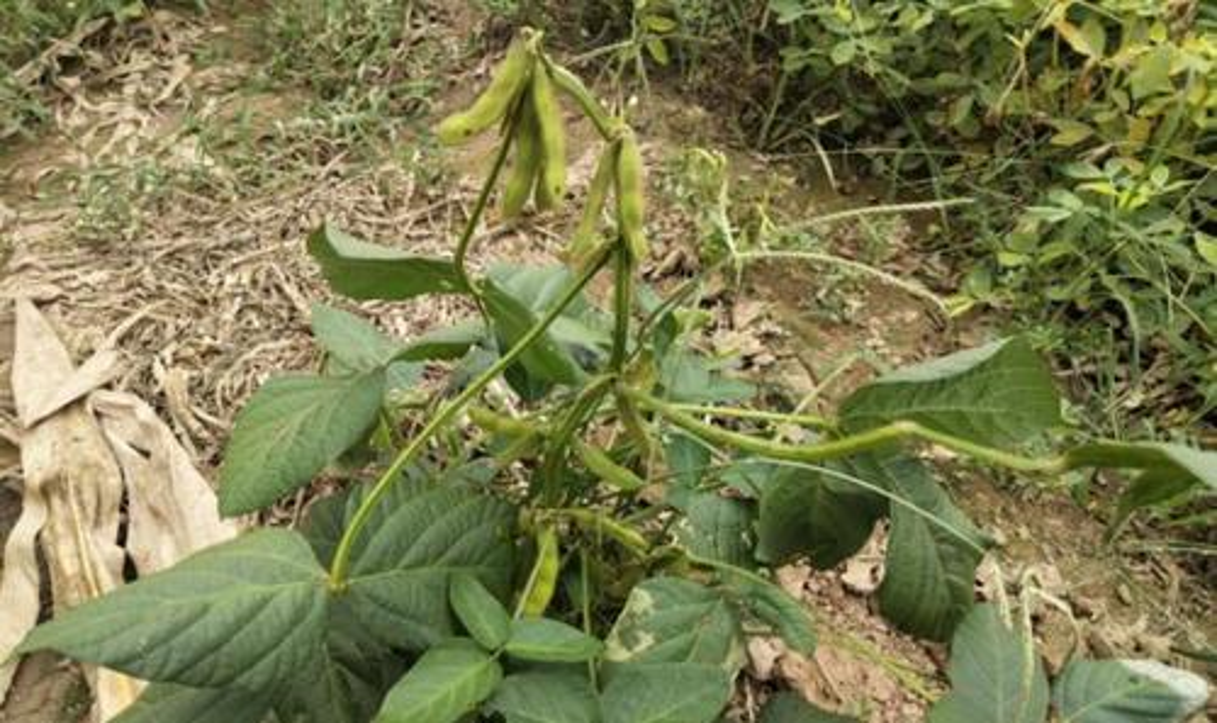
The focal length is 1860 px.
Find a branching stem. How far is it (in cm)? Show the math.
Position in the image: (446, 419)
Endpoints: (329, 585), (609, 244)
Size in pixels = √((609 - 329)² + (585 - 244)²) = 441 px
Actual size ≈ 14.7 cm
Distance from the camera = focal length × actual size / size in pixels = 1860 × 14.7 / 441 = 62.0 cm
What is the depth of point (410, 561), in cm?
65.1
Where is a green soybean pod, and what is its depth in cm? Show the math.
Position in the image: (548, 142)
Endpoints: (543, 66), (553, 205)
Size in pixels = √((553 - 543)² + (205 - 66)²) = 139 px
Actual size ≈ 4.6 cm
Distance from the camera = focal length × actual size / size in pixels = 1860 × 4.6 / 139 = 61.6 cm
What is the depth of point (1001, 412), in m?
0.632
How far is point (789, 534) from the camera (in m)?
0.690
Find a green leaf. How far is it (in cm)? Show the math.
Position in the image: (205, 619)
Endpoints: (18, 651), (327, 597)
Size in pixels = √((327 - 18)² + (651 - 597)²) = 314 px
Actual size ≈ 10.0 cm
Distance from the camera = focal length × actual size / size in pixels = 1860 × 10.0 / 314 = 59.2 cm
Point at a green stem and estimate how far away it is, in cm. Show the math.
Position in the image: (843, 441)
Endpoints: (624, 393), (1067, 466)
Size in pixels = √((1067 - 624)² + (466 - 393)²) = 449 px
Actual size ≈ 14.3 cm
Distance from the camera = focal length × actual size / size in pixels = 1860 × 14.3 / 449 = 59.2 cm
